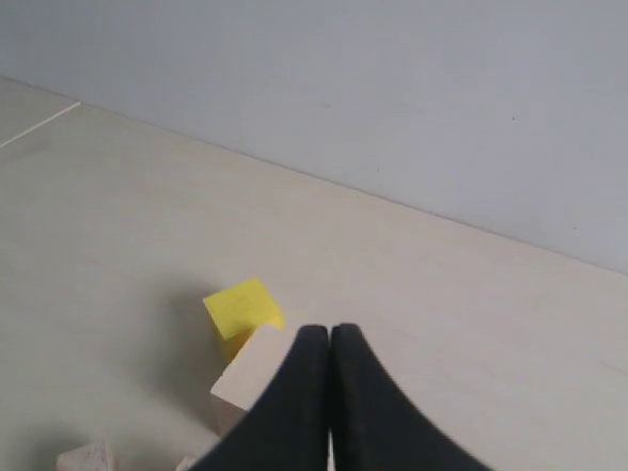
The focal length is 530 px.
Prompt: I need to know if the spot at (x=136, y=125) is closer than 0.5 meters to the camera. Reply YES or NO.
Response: NO

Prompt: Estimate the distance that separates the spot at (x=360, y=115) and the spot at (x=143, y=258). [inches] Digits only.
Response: 13.0

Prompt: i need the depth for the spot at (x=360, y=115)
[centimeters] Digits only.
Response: 67.9

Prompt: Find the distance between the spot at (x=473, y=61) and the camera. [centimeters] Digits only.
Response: 56.0

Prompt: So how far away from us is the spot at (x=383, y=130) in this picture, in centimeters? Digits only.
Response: 67.4

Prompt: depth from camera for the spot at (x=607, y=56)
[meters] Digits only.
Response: 0.492

